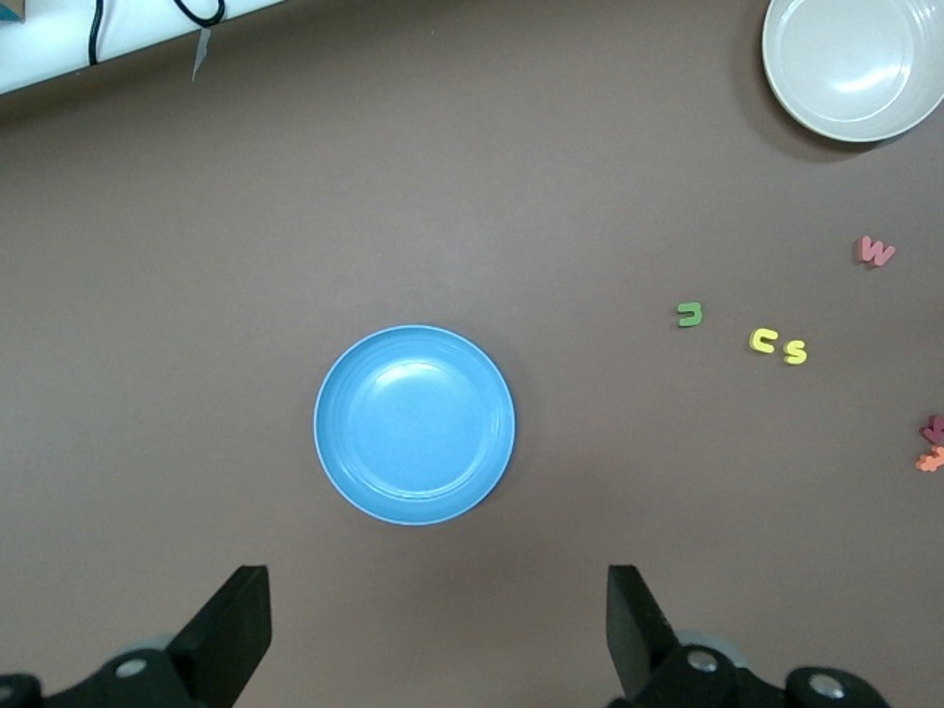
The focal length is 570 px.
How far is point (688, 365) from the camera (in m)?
0.589
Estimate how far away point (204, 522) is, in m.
0.588
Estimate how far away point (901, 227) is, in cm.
58.9
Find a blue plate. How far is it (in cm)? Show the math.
Location: (415, 409)
Edge pixels: (314, 425), (514, 425)
Apparent size = 514 - 314 = 200 px
Real size: about 19.7 cm
Distance from the camera = focal length * real size / apparent size = 570 * 19.7 / 200 = 56.1 cm
